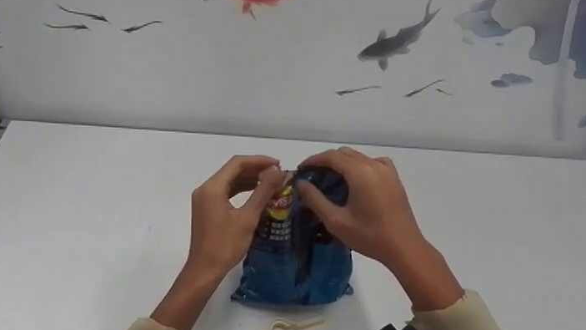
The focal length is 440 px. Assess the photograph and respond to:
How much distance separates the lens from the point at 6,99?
76.2cm

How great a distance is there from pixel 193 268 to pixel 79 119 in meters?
0.491

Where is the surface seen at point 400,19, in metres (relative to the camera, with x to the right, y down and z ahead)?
(0.165, -0.227, 0.753)

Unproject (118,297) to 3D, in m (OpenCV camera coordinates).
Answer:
(-0.241, 0.184, 0.577)

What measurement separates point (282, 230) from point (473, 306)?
210mm

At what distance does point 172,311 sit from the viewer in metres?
0.421

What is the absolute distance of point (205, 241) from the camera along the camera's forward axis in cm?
45.4

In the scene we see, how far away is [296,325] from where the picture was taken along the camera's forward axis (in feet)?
1.878

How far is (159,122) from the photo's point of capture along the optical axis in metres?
0.804

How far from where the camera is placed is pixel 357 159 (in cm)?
48.1

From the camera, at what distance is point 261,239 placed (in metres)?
0.532

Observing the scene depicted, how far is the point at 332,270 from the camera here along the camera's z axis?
582 mm

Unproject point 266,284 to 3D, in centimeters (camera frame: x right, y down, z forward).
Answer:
(-3.4, 15.3, 56.4)

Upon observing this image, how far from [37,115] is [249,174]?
0.513 meters

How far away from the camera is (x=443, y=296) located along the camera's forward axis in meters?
0.430
